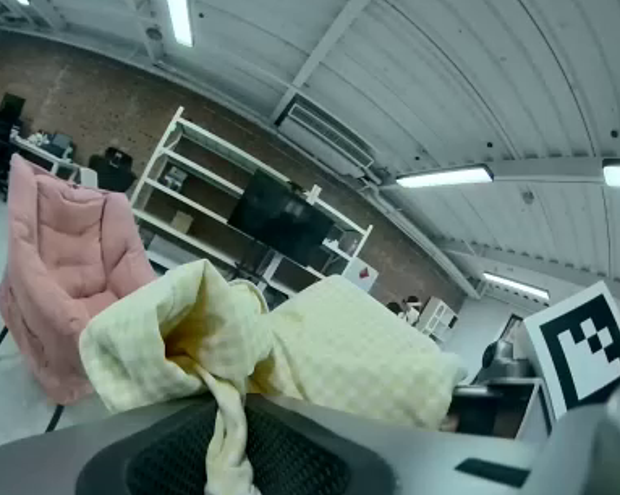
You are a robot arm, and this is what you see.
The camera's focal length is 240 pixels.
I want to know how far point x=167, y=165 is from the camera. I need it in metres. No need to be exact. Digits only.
3.0
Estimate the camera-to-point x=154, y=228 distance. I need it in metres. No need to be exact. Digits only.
3.1
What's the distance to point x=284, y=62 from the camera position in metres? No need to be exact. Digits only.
2.5
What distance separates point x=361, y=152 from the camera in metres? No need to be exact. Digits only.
3.4
